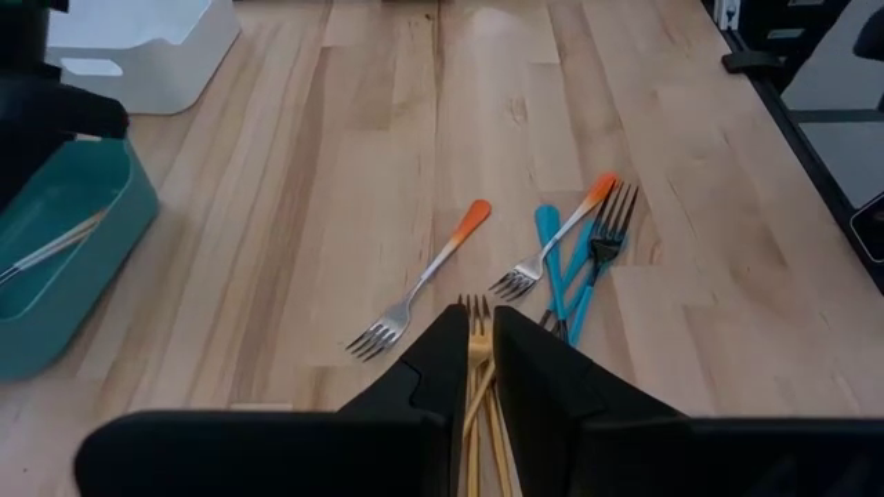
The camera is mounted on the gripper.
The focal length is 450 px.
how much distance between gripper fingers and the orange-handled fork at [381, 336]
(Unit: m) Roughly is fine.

0.23 m

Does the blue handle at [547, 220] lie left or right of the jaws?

right

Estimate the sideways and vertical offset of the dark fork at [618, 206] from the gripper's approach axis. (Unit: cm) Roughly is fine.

right: 14 cm and down: 4 cm

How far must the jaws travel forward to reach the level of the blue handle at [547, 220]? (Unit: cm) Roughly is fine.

26 cm

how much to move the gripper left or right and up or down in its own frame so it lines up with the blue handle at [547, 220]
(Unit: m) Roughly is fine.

right: 0.07 m and down: 0.05 m

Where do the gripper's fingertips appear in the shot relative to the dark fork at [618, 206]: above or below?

below

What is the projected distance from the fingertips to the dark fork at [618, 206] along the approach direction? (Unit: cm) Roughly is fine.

28 cm

